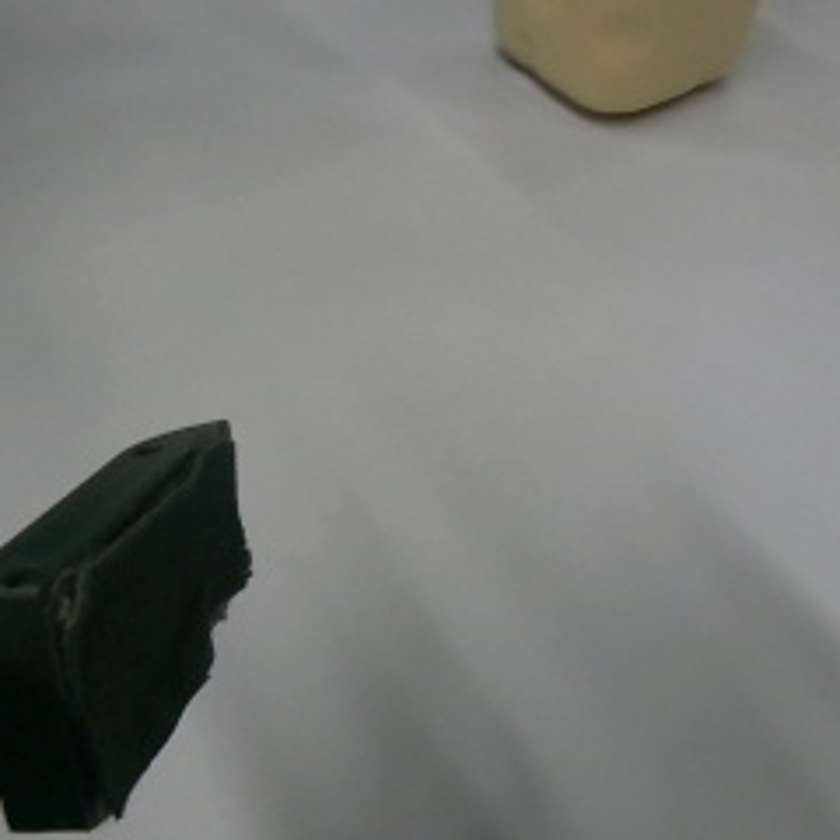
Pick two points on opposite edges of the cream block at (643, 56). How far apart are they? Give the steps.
Real span ≈ 8.7 cm
Opposite edges: (509, 56), (733, 56)
Span in pixels = 733 - 509 = 224 px
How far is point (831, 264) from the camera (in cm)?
25.2
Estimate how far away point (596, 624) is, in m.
0.17
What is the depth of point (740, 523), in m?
0.19
